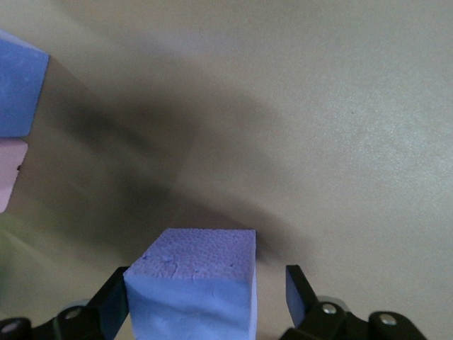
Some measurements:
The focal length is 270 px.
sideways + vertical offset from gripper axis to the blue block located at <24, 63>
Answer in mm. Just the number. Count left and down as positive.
112, -124

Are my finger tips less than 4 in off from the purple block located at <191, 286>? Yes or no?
Yes

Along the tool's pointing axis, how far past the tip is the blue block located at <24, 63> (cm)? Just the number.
1.5

